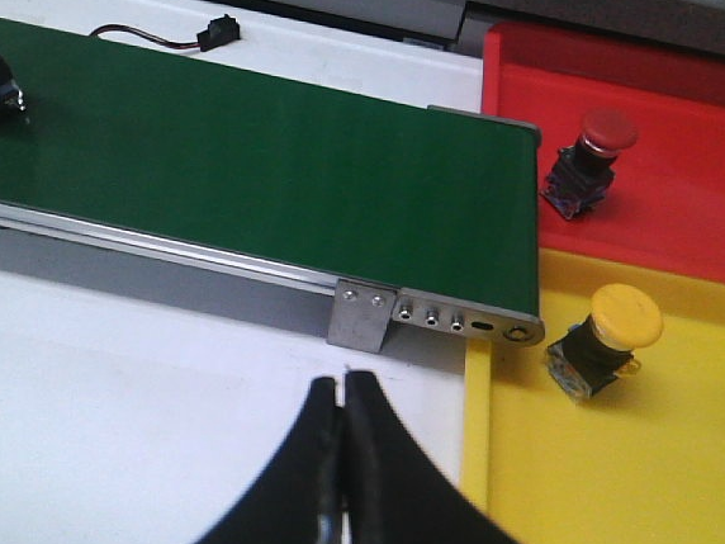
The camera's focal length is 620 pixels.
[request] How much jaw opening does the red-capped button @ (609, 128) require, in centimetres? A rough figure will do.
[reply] 4 centimetres
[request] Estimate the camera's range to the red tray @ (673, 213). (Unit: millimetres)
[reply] 479 millimetres
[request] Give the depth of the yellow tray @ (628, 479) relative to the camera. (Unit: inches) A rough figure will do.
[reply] 14 inches
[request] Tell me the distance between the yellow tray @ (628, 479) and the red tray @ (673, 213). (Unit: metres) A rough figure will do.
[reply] 0.22 metres
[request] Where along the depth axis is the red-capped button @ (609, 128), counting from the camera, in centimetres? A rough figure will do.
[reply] 41 centimetres
